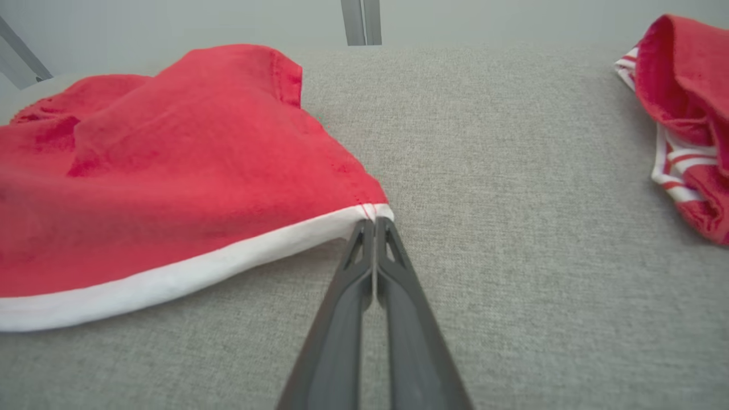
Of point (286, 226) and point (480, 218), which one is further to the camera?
point (480, 218)

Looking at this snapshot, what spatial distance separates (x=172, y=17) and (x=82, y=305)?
76.5cm

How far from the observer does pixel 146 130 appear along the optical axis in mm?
133

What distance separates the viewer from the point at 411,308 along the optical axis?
0.219ft

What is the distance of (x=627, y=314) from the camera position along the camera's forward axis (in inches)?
4.16

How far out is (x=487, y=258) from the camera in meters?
0.126

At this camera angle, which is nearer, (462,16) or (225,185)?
(225,185)

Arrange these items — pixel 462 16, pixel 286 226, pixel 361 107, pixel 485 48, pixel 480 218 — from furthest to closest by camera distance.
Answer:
1. pixel 462 16
2. pixel 485 48
3. pixel 361 107
4. pixel 480 218
5. pixel 286 226

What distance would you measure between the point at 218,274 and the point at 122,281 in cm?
4.7

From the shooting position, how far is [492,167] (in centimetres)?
15.8

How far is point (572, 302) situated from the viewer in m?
0.111

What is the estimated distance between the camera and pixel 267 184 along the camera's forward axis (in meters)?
0.112

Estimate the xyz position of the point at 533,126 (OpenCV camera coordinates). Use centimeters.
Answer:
(10.9, -4.9, 17.8)

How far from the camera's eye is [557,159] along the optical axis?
158mm

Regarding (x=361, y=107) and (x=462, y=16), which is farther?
(x=462, y=16)

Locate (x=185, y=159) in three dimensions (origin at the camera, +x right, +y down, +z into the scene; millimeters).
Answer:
(-81, -20, 127)

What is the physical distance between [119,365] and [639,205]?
0.252 meters

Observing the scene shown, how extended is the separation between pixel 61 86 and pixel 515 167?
52.5 centimetres

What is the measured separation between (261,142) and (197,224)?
43 mm

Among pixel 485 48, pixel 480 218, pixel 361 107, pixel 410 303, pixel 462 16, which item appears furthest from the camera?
pixel 462 16

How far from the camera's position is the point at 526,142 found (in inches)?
6.67

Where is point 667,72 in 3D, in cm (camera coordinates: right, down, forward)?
(18.3, -7.9, 15.9)

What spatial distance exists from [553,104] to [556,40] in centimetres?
13.3
